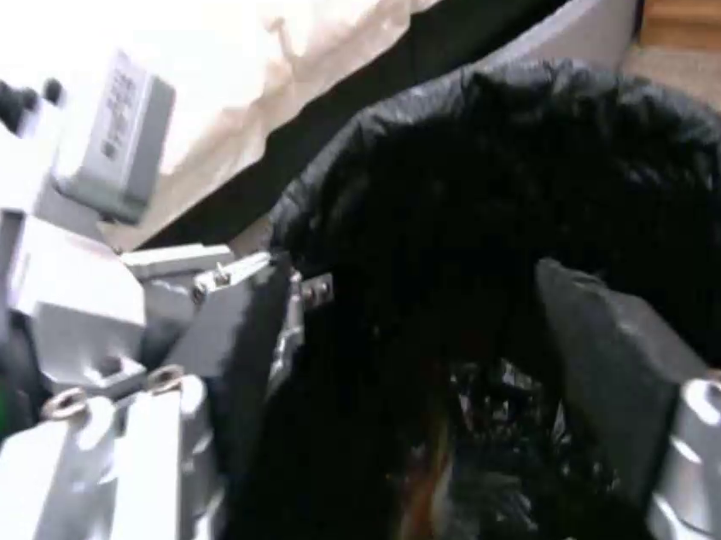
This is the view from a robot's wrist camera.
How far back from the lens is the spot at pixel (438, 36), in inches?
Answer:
29.7 inches
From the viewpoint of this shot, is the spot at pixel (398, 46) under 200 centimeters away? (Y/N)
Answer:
Y
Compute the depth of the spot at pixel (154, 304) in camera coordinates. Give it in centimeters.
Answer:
14.9 centimeters
